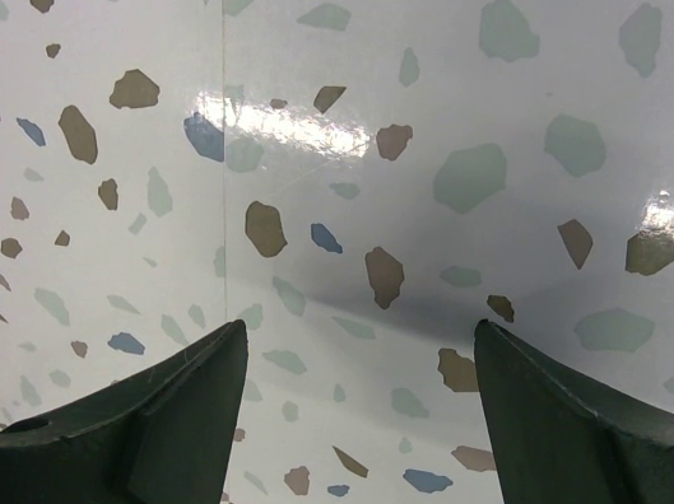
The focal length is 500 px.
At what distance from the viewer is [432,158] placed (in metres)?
0.130

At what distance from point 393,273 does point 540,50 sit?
0.071 m

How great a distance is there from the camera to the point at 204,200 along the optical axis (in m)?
0.164

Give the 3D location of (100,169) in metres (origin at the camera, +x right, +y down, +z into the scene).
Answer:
(-0.080, -0.028, 0.174)

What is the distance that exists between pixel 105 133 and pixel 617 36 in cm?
14.8

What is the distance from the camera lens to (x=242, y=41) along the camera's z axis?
0.135m

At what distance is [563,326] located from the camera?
0.449ft

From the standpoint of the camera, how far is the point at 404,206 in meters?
0.139

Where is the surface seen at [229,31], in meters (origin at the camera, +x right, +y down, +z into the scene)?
(-0.028, -0.058, 0.135)

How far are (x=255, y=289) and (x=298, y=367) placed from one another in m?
0.034

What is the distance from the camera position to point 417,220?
139 millimetres

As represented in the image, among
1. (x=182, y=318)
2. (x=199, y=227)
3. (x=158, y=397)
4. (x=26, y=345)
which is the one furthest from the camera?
(x=26, y=345)

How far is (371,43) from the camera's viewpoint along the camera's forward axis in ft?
0.404

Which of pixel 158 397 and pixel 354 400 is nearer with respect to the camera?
pixel 158 397

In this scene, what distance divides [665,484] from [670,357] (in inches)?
3.68

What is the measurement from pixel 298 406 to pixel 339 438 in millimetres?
20

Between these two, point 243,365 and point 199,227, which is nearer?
point 243,365

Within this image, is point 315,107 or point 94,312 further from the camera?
point 94,312

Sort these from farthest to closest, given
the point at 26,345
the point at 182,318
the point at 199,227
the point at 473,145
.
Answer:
the point at 26,345
the point at 182,318
the point at 199,227
the point at 473,145

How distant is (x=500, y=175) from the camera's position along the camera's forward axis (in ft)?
0.411

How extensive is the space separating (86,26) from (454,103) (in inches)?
4.30

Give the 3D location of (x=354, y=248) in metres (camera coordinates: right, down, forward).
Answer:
(0.006, -0.001, 0.151)

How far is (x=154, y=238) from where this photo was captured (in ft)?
0.589
